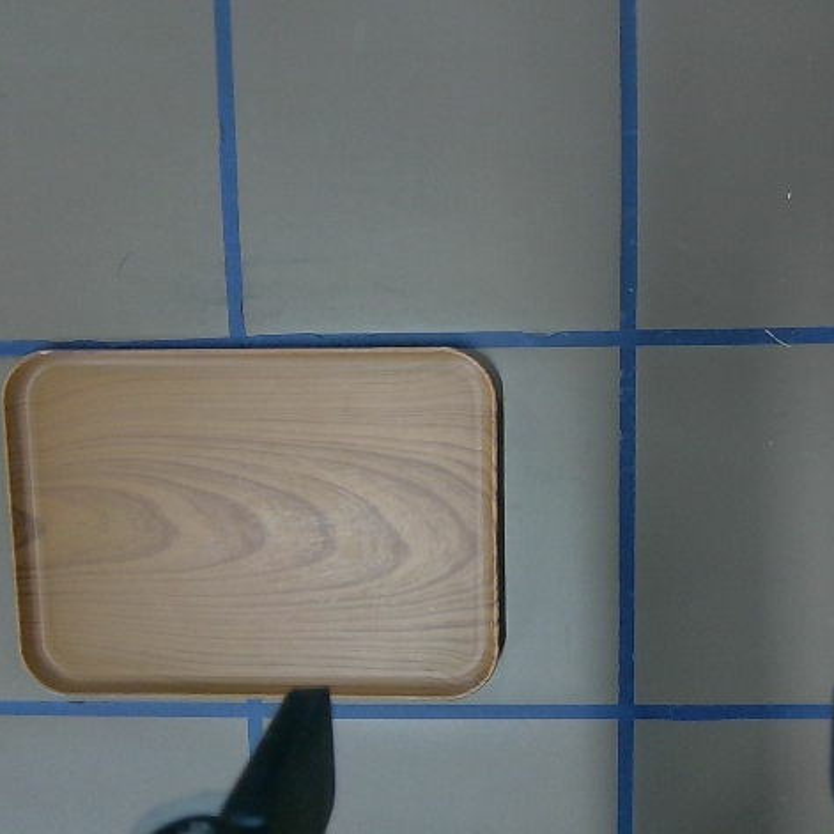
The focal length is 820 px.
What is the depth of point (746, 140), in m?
0.49
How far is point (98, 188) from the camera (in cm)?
51.0
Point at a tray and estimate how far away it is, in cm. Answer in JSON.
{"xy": [247, 523], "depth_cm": 52.7}
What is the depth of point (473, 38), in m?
0.49
